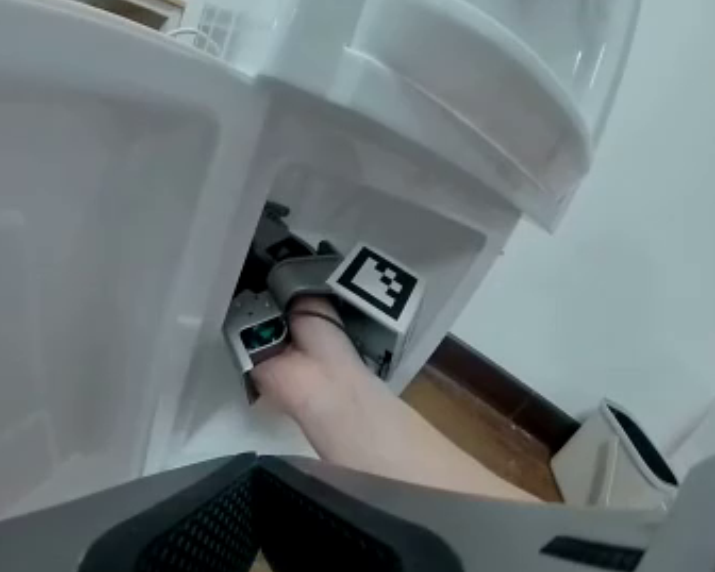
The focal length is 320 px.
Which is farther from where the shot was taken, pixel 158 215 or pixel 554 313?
pixel 554 313

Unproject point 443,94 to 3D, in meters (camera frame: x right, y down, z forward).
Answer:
(0.040, -0.080, 0.130)

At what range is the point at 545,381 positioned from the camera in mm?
781

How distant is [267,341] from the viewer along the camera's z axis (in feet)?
0.704

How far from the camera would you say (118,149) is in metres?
0.079

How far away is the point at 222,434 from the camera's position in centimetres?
35.7

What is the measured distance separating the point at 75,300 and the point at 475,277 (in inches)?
12.70

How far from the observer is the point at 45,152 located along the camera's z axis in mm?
60

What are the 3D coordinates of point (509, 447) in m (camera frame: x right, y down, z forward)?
(0.377, 0.373, 0.727)

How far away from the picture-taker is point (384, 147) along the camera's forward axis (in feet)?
0.542

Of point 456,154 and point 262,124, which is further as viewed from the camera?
point 456,154

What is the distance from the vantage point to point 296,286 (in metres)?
0.221

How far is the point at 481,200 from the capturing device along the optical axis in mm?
253

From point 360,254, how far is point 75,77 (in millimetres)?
214

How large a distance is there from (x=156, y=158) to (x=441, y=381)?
816 millimetres

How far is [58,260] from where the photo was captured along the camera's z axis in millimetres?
83

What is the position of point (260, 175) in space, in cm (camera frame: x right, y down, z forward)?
(-4.2, -5.1, 13.7)

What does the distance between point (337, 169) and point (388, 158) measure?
1.26 inches

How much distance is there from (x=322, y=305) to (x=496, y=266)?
655mm

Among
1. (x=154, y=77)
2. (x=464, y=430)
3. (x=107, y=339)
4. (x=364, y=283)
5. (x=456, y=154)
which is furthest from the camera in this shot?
(x=464, y=430)

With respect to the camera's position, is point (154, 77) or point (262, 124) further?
point (262, 124)

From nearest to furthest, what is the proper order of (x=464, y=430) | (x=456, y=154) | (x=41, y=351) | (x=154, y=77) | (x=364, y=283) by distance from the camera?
(x=154, y=77)
(x=41, y=351)
(x=456, y=154)
(x=364, y=283)
(x=464, y=430)

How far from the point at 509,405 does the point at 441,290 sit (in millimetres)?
642
